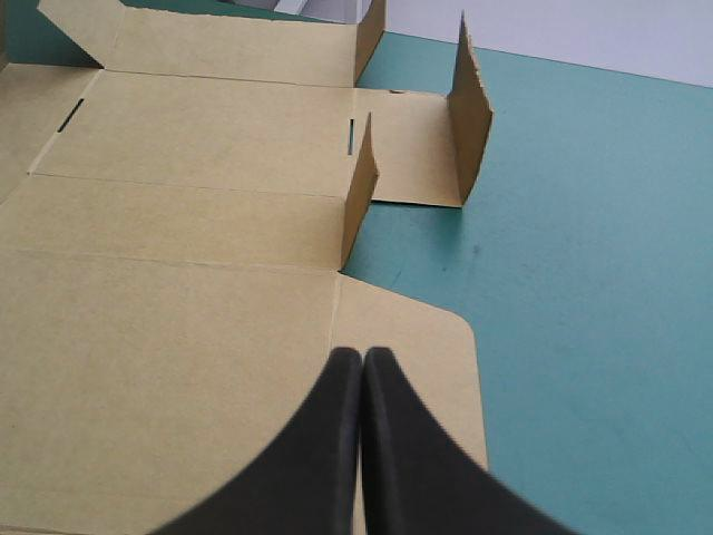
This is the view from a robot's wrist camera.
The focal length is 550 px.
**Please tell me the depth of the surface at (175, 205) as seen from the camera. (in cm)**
roughly 46.3 cm

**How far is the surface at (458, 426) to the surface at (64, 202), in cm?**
roughly 35.7 cm

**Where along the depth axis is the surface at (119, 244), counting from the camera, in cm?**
roughly 42.9 cm

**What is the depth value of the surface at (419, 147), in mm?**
roughly 540 mm

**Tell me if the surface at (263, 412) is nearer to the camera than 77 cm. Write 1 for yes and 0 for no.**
1

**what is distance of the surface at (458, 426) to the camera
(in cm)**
roughly 34.4 cm

